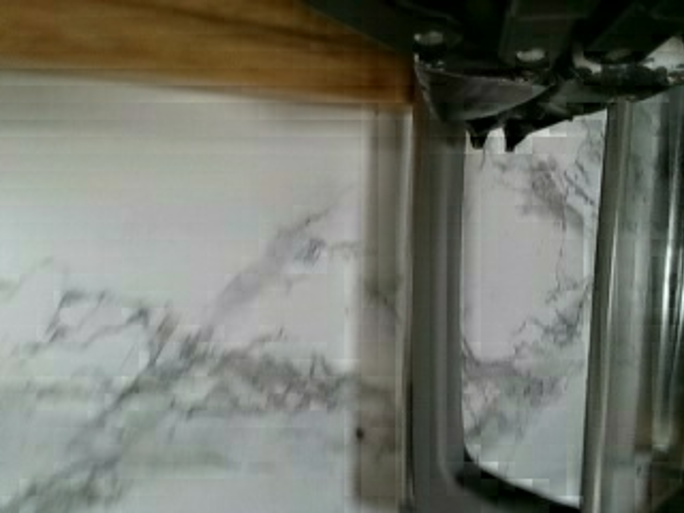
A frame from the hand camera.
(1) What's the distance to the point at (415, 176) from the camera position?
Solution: ~20.2 centimetres
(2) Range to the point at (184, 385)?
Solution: ~19.3 centimetres
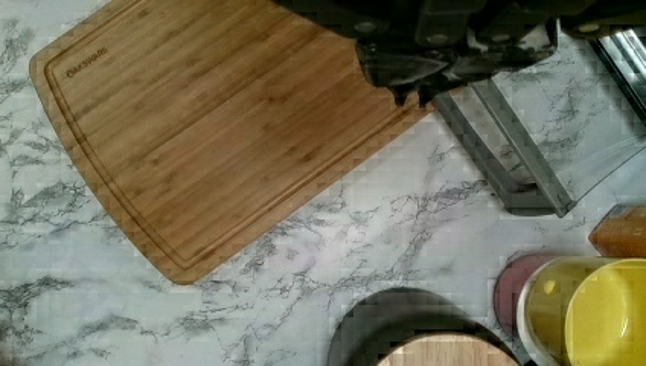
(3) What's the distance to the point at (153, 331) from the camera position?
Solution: ~49.2 centimetres
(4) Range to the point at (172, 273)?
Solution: ~49.0 centimetres
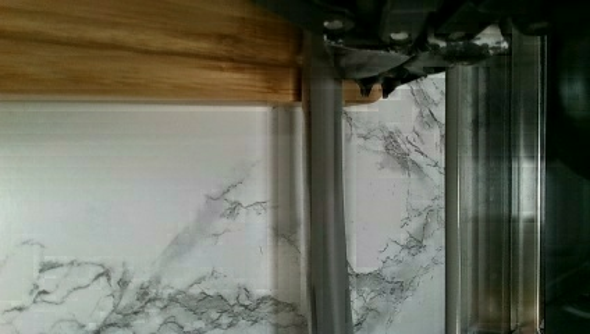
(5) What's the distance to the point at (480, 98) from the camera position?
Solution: ~31.0 centimetres
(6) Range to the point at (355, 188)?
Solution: ~24.8 centimetres
